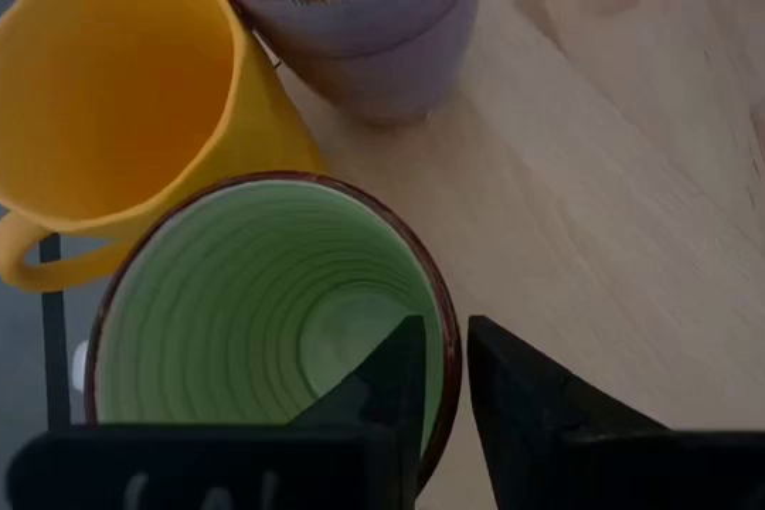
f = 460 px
left/right distance from the fingertips to the orange-yellow mug located at <128, 106>
I need it in inches. Tell me briefly. Answer: 4.3in left or so.
need to line the fingers up with the lilac ribbed mug located at <373, 50>, which way, left or right? Tell me briefly. Answer: Left!
Point the gripper at the handle located at <17, 233>: going by the camera picture, up or down? Answer in a sentence. Answer: It has to go up to point at the handle located at <17, 233>.
How far forward, along the gripper's axis, is the handle located at <17, 233> from the tips of the jaws, in inches? Tell me briefly. Answer: 1.2in from the fingertips.
What distance separates the lilac ribbed mug located at <373, 50> from the camera, in inches? Answer in a sentence. Answer: It's about 5.6in away.
